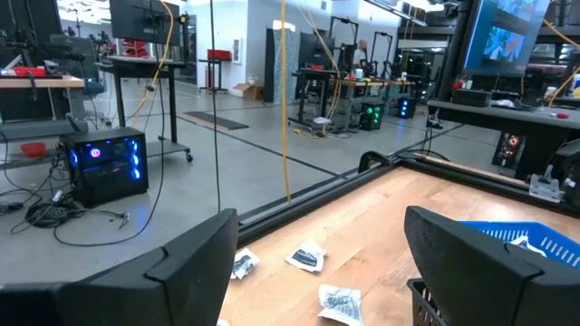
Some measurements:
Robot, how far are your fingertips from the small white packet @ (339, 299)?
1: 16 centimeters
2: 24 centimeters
2
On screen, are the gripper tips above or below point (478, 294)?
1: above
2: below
1
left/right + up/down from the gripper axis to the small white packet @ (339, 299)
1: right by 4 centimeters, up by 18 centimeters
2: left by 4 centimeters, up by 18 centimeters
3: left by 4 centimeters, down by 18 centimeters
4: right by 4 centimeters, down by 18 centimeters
4
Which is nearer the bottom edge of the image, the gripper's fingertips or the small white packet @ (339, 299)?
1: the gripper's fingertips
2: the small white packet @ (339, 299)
2
